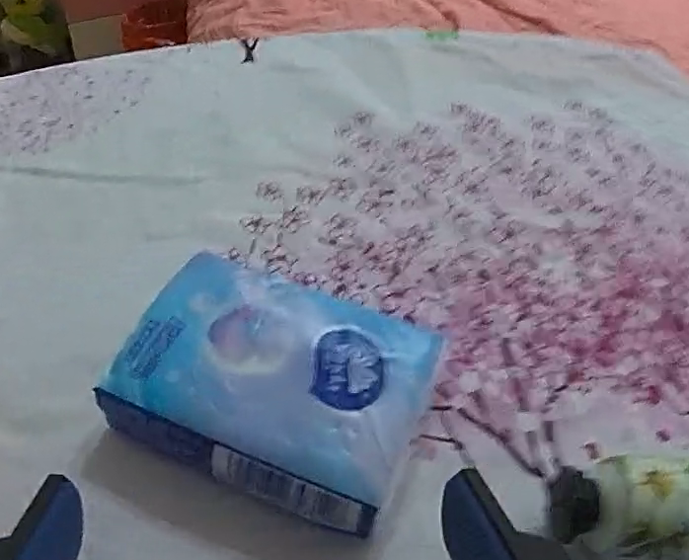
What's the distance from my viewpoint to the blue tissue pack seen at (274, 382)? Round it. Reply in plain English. Roughly 5 inches from the viewpoint.
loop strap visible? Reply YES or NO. NO
